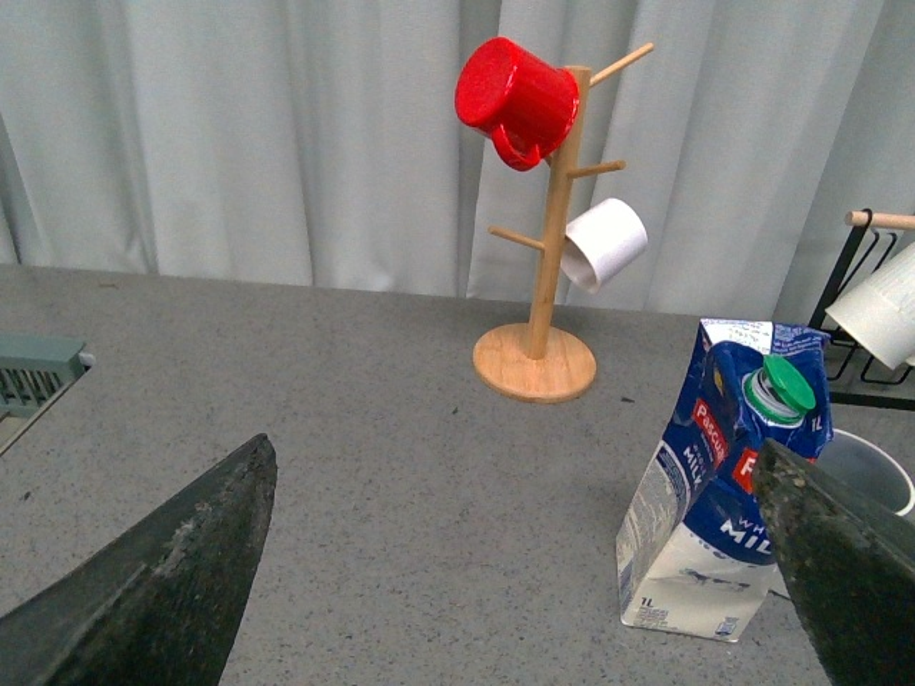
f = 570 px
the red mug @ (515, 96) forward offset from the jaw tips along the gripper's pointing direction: 14 inches
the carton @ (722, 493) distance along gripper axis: 5 inches
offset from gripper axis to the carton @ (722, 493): right by 5 inches and down by 5 inches
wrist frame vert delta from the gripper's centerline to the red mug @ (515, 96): up by 1 inch
